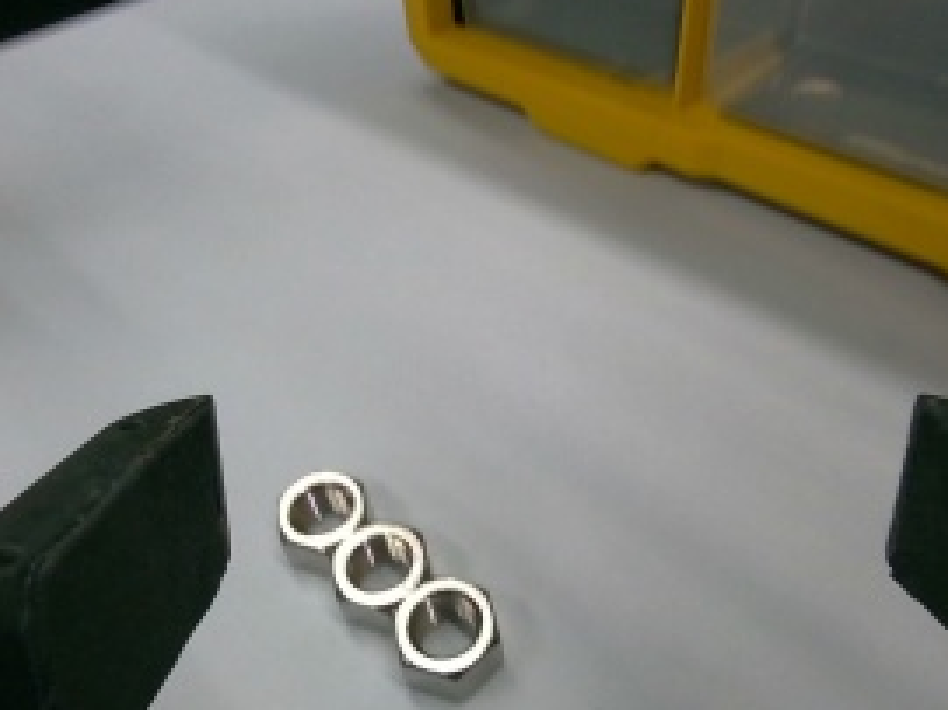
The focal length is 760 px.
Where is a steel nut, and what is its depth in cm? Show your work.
Position in the image: (446, 606)
Edges: (437, 583), (460, 696)
Size in pixels = √((460 - 437)² + (696 - 583)²) = 115 px
Real size ≈ 2.3 cm
Depth = focal length · real size / size in pixels = 760 · 2.3 / 115 = 15.2 cm
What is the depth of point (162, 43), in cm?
40.6
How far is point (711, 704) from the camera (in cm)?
14.7
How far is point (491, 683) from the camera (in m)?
0.153
